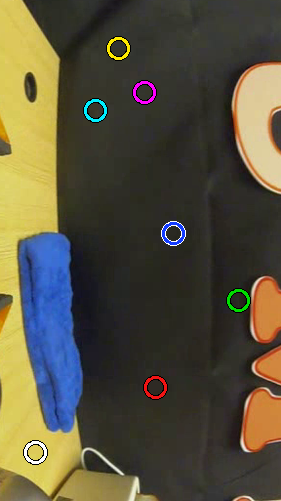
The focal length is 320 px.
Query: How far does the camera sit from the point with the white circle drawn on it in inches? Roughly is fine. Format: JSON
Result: {"estimate_in": 16}
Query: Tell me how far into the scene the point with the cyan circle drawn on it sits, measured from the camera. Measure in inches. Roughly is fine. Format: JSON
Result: {"estimate_in": 23}
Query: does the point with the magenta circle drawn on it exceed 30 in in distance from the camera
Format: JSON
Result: {"estimate": false}
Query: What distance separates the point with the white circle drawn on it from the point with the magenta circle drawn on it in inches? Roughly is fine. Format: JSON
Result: {"estimate_in": 27}
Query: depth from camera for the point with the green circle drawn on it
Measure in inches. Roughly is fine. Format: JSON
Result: {"estimate_in": 21}
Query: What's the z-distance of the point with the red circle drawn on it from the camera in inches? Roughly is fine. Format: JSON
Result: {"estimate_in": 23}
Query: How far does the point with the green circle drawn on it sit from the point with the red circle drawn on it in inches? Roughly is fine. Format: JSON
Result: {"estimate_in": 10}
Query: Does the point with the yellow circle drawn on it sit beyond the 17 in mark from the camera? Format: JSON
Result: {"estimate": true}
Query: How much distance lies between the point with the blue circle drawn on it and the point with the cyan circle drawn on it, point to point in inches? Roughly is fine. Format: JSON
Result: {"estimate_in": 12}
